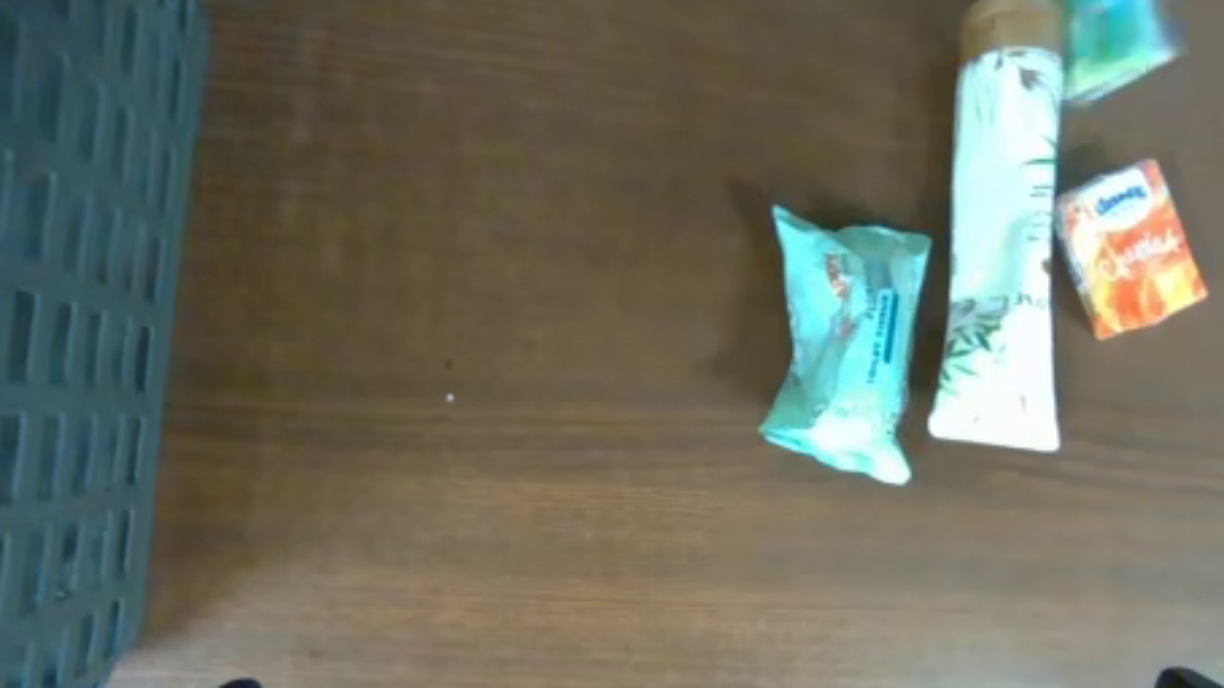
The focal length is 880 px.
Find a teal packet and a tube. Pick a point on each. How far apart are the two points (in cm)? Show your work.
Teal packet: at (855, 268), depth: about 38.8 cm
Tube: at (993, 411), depth: about 40.1 cm
Gap across the image: about 9.1 cm
Depth gap = 40.1 - 38.8 = 1.3 cm
Straight-line distance = sqrt(gap across the image^2 + depth gap^2) = sqrt(9.1^2 + 1.3^2) = 9.2 cm
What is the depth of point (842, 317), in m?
0.39
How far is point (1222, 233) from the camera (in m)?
0.47
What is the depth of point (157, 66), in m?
0.34
